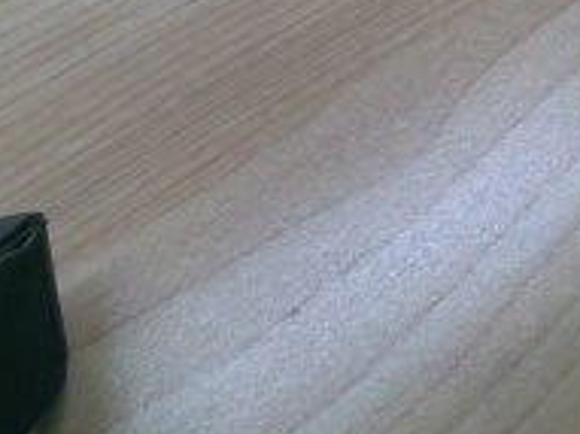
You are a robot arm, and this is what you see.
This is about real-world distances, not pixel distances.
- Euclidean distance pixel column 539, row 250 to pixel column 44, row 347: 72 mm.
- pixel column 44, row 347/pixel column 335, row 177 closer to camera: Pixel column 44, row 347.
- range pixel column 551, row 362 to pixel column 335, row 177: 44 mm.
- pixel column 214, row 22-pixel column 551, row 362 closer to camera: Pixel column 551, row 362.
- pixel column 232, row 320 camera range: 99 mm.
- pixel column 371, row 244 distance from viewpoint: 103 mm.
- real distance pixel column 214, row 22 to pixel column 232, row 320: 57 mm.
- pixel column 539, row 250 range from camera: 101 mm.
